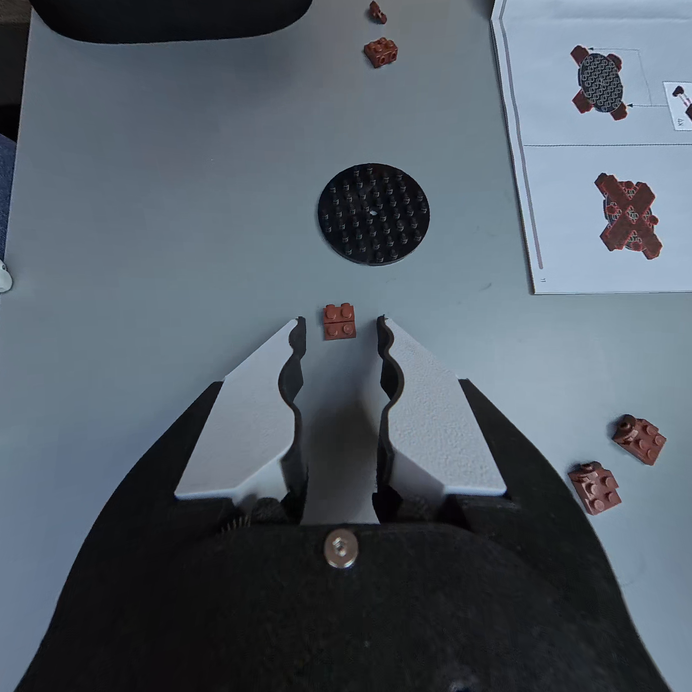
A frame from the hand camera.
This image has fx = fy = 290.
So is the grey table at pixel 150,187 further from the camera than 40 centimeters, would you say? No.
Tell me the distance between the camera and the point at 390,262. 16.2 centimeters.
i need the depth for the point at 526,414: 14.8 centimeters.
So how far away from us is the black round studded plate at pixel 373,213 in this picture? 16.7 centimeters.
